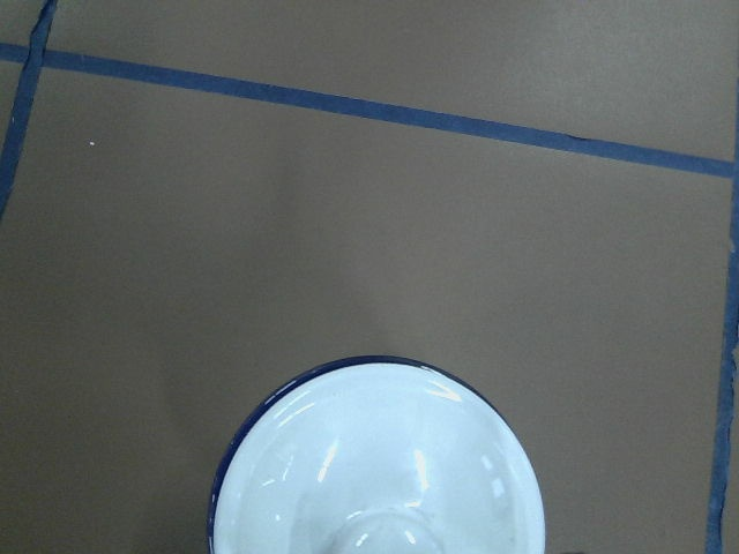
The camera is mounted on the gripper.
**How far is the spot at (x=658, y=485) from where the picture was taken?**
0.285 m.

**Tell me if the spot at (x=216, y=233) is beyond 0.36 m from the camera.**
No

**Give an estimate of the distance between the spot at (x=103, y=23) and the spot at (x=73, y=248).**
Straight line: 0.127 m.

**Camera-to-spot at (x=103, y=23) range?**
The camera is 0.296 m from the spot at (x=103, y=23).

